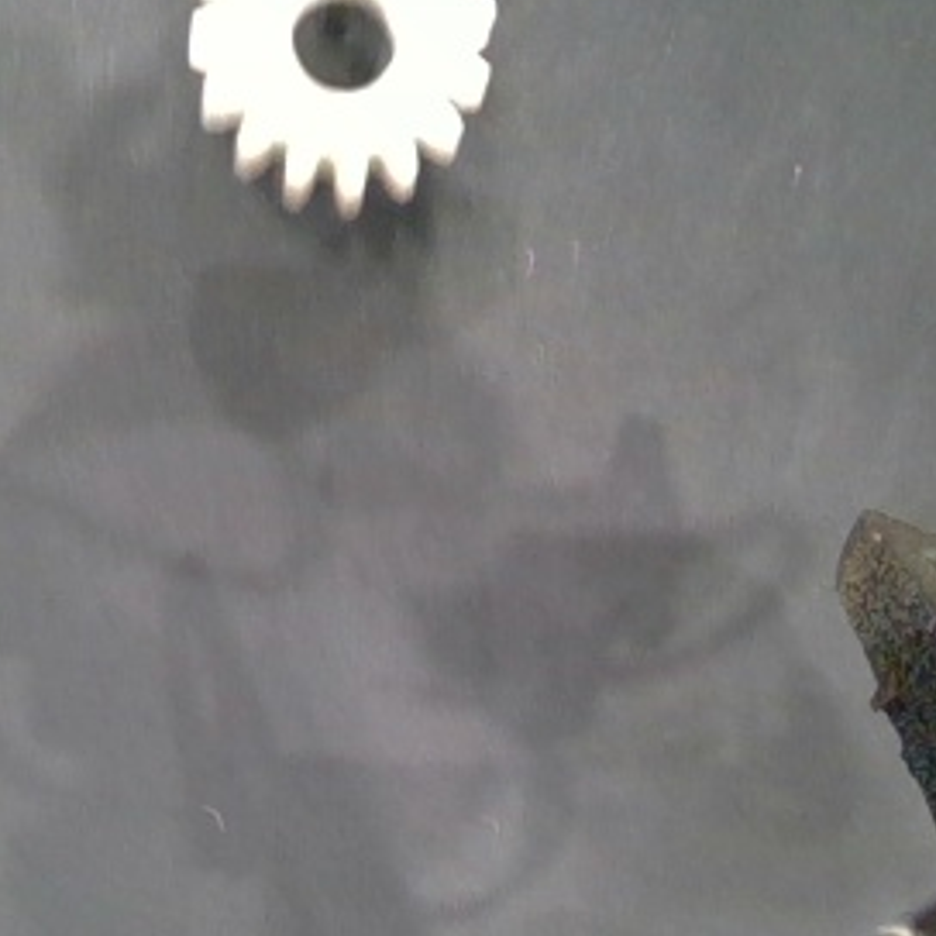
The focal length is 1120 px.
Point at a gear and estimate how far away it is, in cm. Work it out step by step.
Pixel: (335, 36)
Endpoints: (204, 84), (486, 84)
Apparent size = 486 - 204 = 282 px
Actual size ~ 4.0 cm
Depth = focal length * actual size / apparent size = 1120 * 4.0 / 282 = 15.9 cm
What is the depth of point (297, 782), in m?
0.224
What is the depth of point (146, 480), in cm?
19.9
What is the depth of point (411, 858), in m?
0.233
